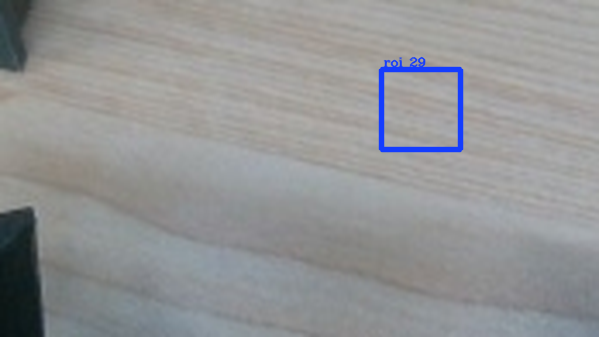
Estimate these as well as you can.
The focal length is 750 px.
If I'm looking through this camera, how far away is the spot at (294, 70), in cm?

It's roughly 14.0 cm from the lens.

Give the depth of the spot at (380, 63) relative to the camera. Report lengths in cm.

That's 14.2 cm.

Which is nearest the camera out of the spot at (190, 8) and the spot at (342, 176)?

The closer one is the spot at (342, 176).

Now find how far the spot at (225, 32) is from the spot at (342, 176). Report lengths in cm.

I get 3.9 cm.

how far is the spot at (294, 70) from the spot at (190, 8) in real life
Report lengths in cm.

I get 2.5 cm.

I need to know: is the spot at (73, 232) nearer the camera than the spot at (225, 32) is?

yes

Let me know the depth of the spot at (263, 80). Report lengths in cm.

Estimated at 13.8 cm.

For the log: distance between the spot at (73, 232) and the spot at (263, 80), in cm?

Close to 4.4 cm.

